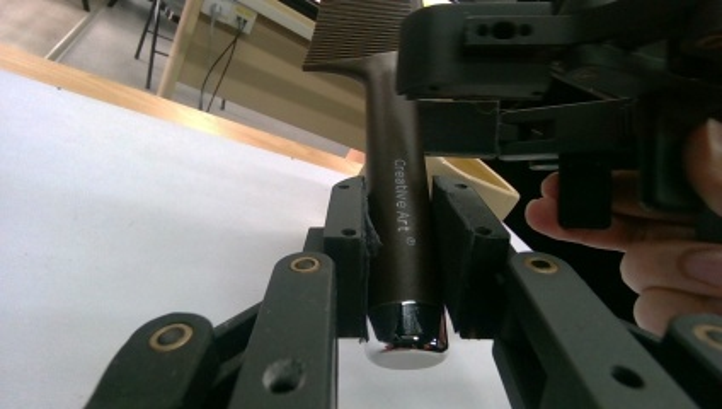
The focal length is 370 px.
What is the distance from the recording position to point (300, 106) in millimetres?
1610

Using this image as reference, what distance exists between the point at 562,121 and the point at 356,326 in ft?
0.410

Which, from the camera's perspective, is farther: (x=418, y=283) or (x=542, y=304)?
(x=418, y=283)

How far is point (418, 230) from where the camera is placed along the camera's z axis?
91mm

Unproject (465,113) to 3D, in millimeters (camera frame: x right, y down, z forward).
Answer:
(46, -40, 162)

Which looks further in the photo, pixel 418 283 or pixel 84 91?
pixel 84 91

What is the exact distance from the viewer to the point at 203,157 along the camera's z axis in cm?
30.7

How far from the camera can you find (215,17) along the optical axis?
4.297 feet

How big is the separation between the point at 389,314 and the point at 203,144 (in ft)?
0.971

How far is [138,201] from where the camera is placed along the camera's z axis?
22.5 cm

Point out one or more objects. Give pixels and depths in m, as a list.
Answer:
- dark comb [395, 212]: 0.093 m

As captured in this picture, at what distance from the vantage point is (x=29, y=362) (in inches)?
5.12

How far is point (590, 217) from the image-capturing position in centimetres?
15.3

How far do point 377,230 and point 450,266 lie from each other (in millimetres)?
20

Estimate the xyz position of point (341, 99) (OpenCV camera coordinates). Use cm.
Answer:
(-8.8, -46.8, 164.5)

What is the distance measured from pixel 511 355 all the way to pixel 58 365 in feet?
0.510

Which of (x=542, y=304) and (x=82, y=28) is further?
(x=82, y=28)

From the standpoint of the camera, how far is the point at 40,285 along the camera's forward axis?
15.3 centimetres
